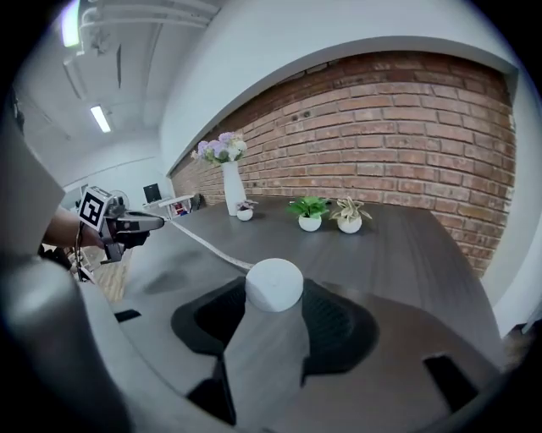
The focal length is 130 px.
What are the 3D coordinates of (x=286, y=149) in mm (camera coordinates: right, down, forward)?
(74, -382, 663)

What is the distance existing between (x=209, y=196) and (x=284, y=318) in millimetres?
1688

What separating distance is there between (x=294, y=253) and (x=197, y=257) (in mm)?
233

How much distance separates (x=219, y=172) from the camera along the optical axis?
1.19 metres

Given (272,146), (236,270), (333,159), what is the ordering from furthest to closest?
(272,146)
(333,159)
(236,270)

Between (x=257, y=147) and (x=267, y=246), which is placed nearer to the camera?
(x=267, y=246)

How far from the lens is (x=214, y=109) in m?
0.74

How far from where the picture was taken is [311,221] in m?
0.32

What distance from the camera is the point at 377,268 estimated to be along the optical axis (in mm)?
174

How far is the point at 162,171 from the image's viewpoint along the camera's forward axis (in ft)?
9.92

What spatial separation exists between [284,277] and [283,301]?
0.79 inches

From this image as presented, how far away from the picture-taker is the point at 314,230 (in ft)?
1.10

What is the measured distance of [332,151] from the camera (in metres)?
0.52

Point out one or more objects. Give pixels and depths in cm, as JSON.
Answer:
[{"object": "tape measure", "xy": [273, 284], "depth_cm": 9.9}]

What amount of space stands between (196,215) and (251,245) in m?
0.54

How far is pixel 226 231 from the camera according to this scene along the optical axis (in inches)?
16.10

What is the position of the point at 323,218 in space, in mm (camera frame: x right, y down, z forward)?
(166, 5, 404)

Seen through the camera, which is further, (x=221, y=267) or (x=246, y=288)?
(x=221, y=267)
